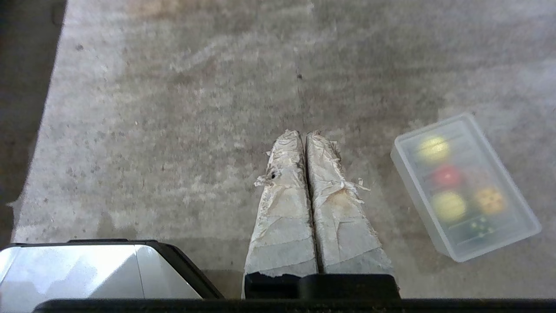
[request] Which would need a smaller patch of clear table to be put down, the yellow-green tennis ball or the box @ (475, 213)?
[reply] the yellow-green tennis ball
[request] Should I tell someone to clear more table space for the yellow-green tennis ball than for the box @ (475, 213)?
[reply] no
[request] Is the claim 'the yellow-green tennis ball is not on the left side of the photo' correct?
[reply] yes
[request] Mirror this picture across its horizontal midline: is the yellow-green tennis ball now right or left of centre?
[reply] right
